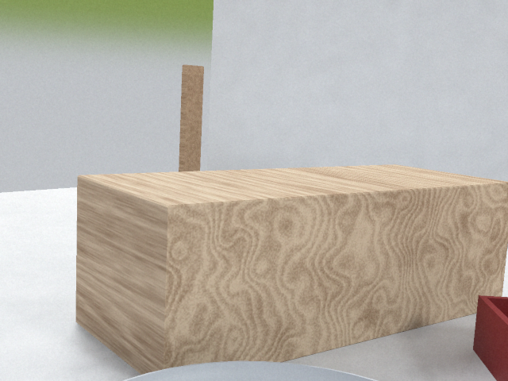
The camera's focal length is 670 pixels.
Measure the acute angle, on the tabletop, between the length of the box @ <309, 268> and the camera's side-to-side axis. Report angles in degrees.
36

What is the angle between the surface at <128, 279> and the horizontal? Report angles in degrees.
90

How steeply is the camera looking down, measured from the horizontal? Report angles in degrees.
8

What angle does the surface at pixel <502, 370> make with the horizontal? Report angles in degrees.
90

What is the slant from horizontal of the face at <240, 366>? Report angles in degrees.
76

